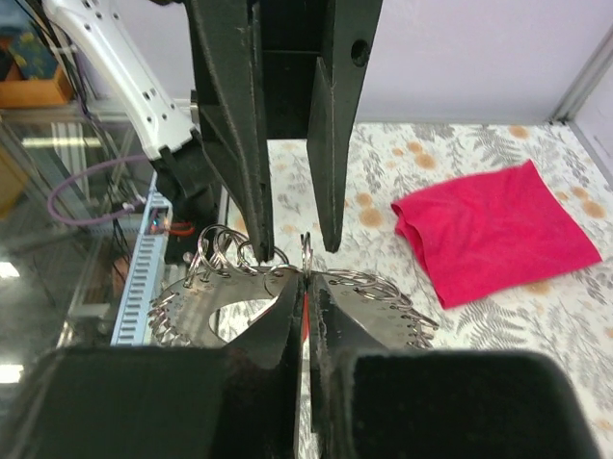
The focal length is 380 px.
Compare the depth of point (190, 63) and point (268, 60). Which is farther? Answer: point (190, 63)
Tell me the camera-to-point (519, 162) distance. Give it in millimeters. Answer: around 718 mm
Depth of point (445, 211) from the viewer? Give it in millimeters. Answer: around 598 mm
